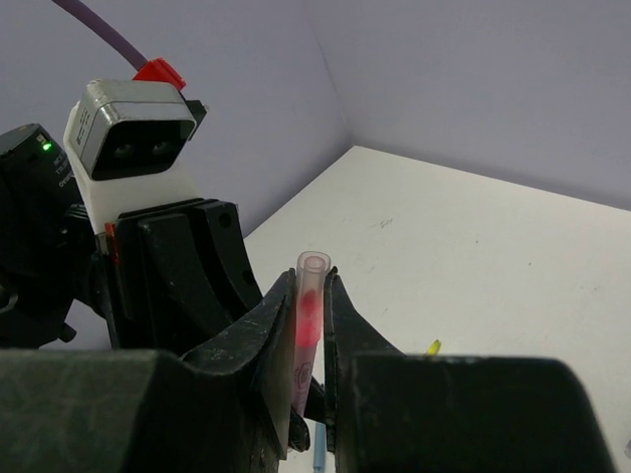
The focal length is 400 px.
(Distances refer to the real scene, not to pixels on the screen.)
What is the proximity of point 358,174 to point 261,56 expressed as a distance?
0.968ft

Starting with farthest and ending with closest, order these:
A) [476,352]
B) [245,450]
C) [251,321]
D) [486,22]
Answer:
[486,22]
[476,352]
[251,321]
[245,450]

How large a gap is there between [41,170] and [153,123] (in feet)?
0.290

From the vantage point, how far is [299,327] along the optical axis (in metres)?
0.150

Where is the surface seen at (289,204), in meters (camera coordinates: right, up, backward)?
(-0.053, 0.067, -0.827)

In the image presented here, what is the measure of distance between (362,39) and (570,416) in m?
0.770

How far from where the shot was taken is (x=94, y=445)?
0.101ft

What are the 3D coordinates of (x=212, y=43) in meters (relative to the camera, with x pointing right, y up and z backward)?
(-0.182, 0.340, -0.696)

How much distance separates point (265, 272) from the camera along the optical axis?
2.321 ft

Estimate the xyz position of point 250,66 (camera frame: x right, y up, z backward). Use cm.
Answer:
(-12.4, 32.4, -75.3)

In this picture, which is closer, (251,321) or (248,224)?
(251,321)

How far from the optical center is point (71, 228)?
0.219 meters

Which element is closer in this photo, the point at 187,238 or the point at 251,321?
the point at 251,321

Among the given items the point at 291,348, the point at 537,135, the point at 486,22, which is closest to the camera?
the point at 291,348

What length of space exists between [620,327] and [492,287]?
0.465 ft

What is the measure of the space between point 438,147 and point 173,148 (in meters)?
0.643

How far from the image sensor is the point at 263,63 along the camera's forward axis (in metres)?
0.767

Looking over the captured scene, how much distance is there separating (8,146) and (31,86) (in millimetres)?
464

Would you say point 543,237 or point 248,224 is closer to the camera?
point 543,237

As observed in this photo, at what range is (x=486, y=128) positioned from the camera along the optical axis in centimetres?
63.1

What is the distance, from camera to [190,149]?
730 millimetres

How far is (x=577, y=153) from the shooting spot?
0.544m

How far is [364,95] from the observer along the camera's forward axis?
80.1 centimetres
